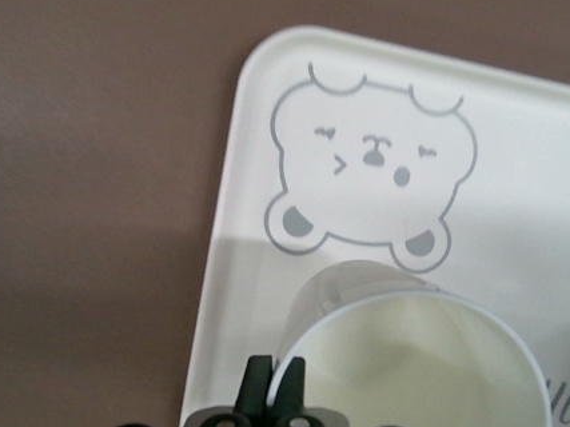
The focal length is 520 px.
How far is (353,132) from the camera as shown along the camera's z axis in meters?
0.244

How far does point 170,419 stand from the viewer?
0.249m

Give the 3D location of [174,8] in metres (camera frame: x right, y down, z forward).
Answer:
(-0.050, -0.093, 0.236)

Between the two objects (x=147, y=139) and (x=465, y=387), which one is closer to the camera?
(x=465, y=387)

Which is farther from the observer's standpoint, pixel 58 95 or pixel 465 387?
pixel 58 95

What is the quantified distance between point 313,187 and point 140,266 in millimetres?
88

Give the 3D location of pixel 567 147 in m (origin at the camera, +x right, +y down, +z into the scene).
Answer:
(0.144, -0.034, 0.255)

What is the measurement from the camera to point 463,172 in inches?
9.89

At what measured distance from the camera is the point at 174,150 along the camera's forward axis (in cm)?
24.0

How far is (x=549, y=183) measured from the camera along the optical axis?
0.256 meters

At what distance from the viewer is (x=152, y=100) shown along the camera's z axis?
23.8 centimetres

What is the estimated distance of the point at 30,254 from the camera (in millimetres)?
238

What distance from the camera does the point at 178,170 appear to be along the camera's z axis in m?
0.241

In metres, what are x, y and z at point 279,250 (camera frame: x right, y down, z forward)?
(-0.002, 0.017, 0.244)

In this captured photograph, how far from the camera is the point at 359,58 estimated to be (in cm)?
24.1

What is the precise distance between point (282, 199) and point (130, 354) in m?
0.102

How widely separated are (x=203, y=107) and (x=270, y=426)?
15.4 cm

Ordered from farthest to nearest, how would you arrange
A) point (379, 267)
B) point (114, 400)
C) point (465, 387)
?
1. point (114, 400)
2. point (379, 267)
3. point (465, 387)

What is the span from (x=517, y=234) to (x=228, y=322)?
15.0cm

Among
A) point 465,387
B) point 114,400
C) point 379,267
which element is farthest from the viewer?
point 114,400

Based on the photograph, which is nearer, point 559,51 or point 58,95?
point 58,95

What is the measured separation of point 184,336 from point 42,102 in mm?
125

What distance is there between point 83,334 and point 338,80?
0.167 metres
